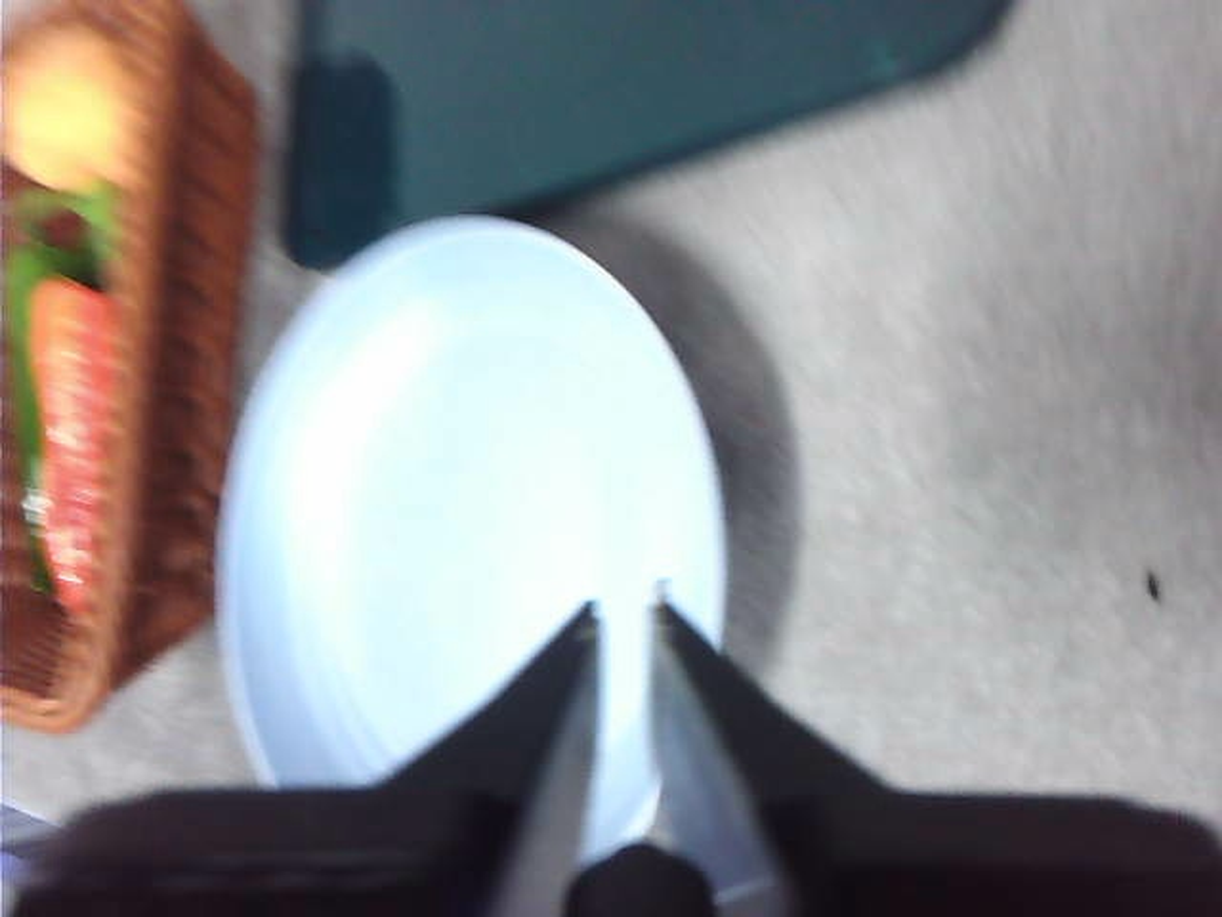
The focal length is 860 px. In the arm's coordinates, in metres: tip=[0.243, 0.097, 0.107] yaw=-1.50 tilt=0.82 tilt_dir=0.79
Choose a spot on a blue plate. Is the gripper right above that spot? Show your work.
Blue plate: at (480, 497)
Where the gripper would land: (876, 656)
Error right in the picture: about -0.123 m
Error up in the picture: about 0.047 m
Picture right, in the arm's axes = (cos(yaw), sin(yaw)) = (cos(-1.50), sin(-1.50)) = (0.071, -0.997)
Picture up, in the arm's axes = (-sin(yaw), cos(yaw)) = (0.997, 0.071)
Move = error right * picture right + error up * picture up = -0.123 * (0.071, -0.997) + 0.047 * (0.997, 0.071) = (0.038, 0.126) m
Target = tip + move = (0.243, 0.097) + (0.038, 0.126) = (0.281, 0.223) m
Length of the move = sqrt(0.038^2 + 0.126^2) = 0.132 m
Lined up (within 0.02 m)? 0.132 >= 0.02, so no
